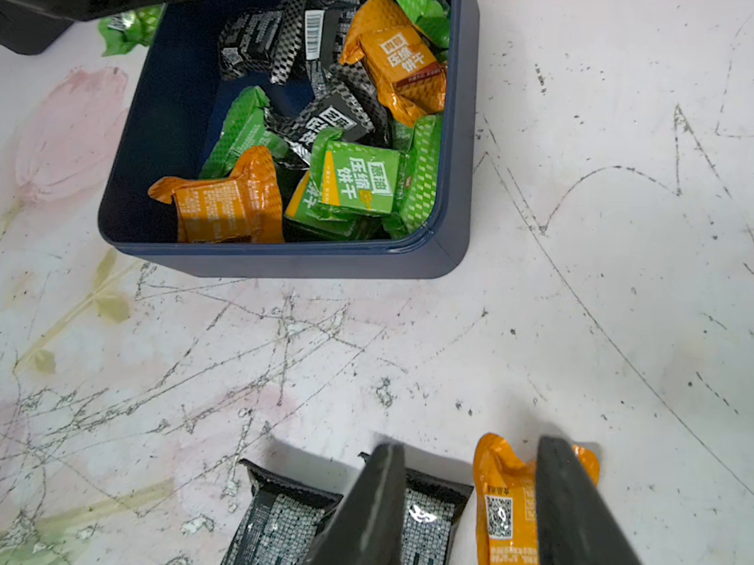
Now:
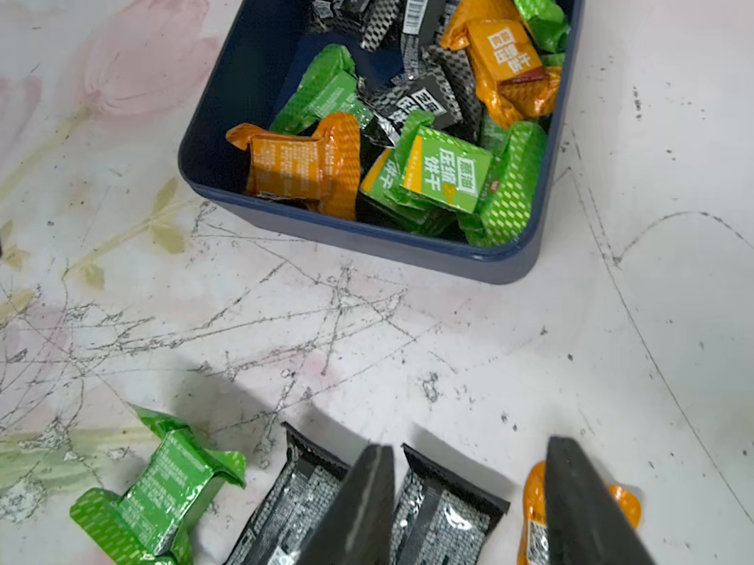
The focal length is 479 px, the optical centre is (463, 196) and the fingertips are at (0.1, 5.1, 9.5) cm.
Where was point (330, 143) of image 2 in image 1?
[251, 178]
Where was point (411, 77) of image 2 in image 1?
[318, 99]
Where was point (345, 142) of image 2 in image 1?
[264, 174]
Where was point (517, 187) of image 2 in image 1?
[428, 177]
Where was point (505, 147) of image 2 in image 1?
[412, 144]
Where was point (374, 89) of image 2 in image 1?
[284, 118]
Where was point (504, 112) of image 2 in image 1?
[406, 111]
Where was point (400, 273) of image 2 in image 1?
[340, 289]
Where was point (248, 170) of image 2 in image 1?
[177, 222]
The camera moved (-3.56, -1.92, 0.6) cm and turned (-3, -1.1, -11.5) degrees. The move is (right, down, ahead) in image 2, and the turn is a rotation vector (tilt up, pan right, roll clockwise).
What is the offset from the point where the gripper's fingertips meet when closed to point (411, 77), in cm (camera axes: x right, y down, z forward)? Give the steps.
In image 1: (318, 99)
Lens distortion: small
With the camera's turn undone = (318, 99) rotated by (3, 1.1, 11.5) degrees = (351, 47)
Shift in x = 351 − 411 = -60 px
Pixels from centre = 351 − 463 = -112 px
Depth = (focal length × move right − pixels from centre × move ahead) / shift = (479 × (-3.56) − (-112) × 0.6) / (-60) = (-1705.24 − (-67.2)) / (-60) = -1638.04 / (-60) = 27.3 cm
Right of the camera ≈ -2.9 cm
Down from the camera ≈ -6.3 cm
From the fingertips = (right, down, depth) − fingertips = (-2.9, -6.3, 27.3) − (0.1, 5.1, 9.5) = (-3.0, -11.4, 17.8) cm
Between the fingers? no
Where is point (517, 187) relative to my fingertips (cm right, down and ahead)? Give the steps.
In image 1: (428, 177)
Lens distortion: small
With the camera's turn undone = (428, 177) rotated by (3, 1.1, 11.5) degrees = (444, 146)
Shift in x = 444 − 517 = -73 px
Pixels from centre = 444 − 463 = -19 px
Depth = (focal length × move right − pixels from centre × move ahead) / shift = (479 × (-3.56) − (-19) × 0.6) / (-73) = (-1705.24 − (-11.4)) / (-73) = -1693.84 / (-73) = 23.2 cm
Right of the camera = (x − centre x) × depth / focal length = (517 − 463) × 23.2 / 479 = 2.6 cm
Down from the camera = (y − centre y) × depth / focal length = (187 − 196) × 23.2 / 479 = -0.4 cm
From the fingertips = (right, down, depth) − fingertips = (2.6, -0.4, 23.2) − (0.1, 5.1, 9.5) = (2.5, -5.5, 13.7) cm
Between the fingers? no
